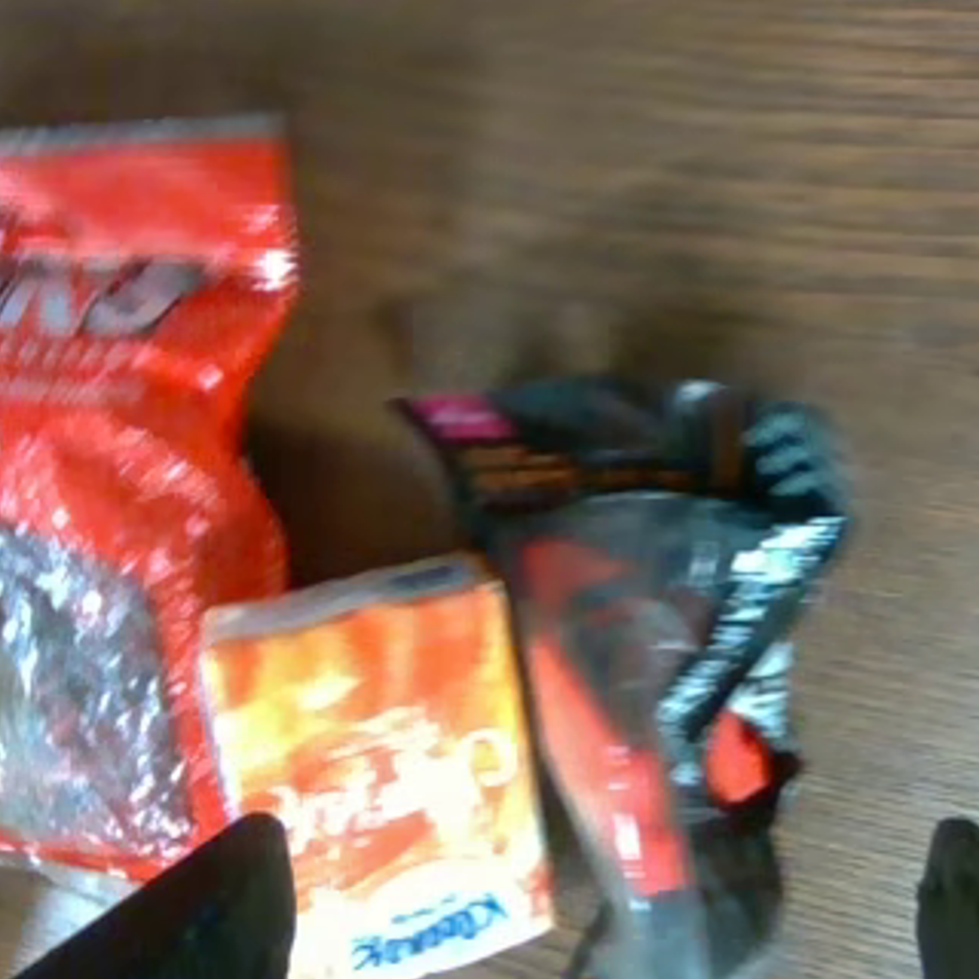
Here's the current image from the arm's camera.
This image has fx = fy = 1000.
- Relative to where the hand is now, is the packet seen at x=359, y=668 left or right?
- Easy: left.
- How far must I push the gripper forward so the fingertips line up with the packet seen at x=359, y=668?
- The packet seen at x=359, y=668 is 0.070 m ahead.
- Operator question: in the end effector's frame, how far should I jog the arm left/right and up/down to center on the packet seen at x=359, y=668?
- It's 0.041 m to the left and 0.024 m down in the gripper's frame.
